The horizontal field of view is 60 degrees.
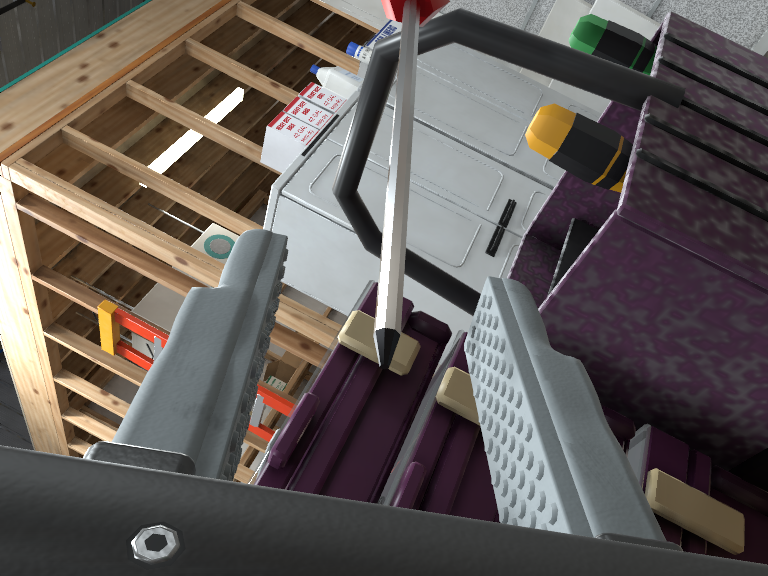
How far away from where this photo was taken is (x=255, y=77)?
3.828m

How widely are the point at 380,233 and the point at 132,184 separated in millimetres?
4178

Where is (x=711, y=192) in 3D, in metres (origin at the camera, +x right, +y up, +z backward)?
(0.180, 0.052, -0.362)

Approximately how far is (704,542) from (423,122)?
108.68 inches

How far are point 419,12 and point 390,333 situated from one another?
5.42 inches

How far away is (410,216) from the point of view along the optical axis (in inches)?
101.28

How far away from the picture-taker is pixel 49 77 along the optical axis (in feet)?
10.972

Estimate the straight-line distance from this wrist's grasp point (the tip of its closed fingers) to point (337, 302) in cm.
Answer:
263.6

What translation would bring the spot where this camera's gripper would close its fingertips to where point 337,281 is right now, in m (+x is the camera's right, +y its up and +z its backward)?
(-0.188, 0.027, -2.538)

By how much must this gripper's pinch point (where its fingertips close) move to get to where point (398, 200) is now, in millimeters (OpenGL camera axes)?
(5, 23, -16)

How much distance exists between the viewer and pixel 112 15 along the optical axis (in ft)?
23.260

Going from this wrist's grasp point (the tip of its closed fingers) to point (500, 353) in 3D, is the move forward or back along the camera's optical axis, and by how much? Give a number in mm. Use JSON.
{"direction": "back", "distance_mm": 23}

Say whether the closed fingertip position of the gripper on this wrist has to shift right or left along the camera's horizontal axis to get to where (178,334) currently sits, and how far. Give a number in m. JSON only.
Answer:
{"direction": "left", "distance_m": 0.031}

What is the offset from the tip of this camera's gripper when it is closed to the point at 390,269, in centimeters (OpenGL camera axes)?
(0.2, 0.5, -0.1)

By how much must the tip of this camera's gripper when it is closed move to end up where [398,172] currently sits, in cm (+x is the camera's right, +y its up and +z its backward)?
(0.5, 3.2, -2.2)

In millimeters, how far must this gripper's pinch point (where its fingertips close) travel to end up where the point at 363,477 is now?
218

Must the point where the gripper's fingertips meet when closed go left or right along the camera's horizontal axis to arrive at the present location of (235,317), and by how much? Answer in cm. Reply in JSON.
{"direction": "left", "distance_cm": 2.4}

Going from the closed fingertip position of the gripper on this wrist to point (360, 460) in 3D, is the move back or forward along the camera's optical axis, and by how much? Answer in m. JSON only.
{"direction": "forward", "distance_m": 0.200}

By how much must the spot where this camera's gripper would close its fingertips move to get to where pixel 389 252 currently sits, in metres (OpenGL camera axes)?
(0.002, 0.009, -0.005)

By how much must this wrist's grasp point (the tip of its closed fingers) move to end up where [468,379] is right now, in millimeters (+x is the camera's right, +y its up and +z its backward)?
(49, -51, -225)
